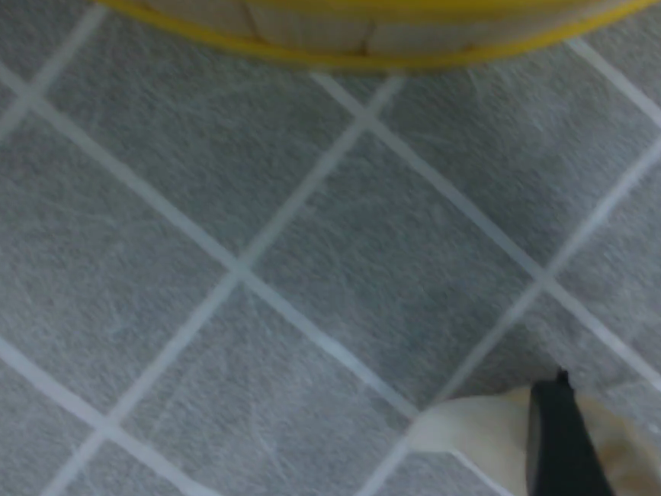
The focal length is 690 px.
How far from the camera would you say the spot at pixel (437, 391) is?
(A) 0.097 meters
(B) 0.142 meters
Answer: (B)
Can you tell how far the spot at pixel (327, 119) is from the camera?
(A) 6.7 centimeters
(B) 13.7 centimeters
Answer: (B)
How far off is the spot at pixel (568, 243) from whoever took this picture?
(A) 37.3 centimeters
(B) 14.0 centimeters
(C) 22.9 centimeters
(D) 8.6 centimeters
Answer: (B)
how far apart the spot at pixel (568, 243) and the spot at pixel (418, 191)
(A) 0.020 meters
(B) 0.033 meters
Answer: (B)
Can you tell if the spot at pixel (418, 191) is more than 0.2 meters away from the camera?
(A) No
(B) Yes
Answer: (A)
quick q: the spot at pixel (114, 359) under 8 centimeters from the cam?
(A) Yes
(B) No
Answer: (B)
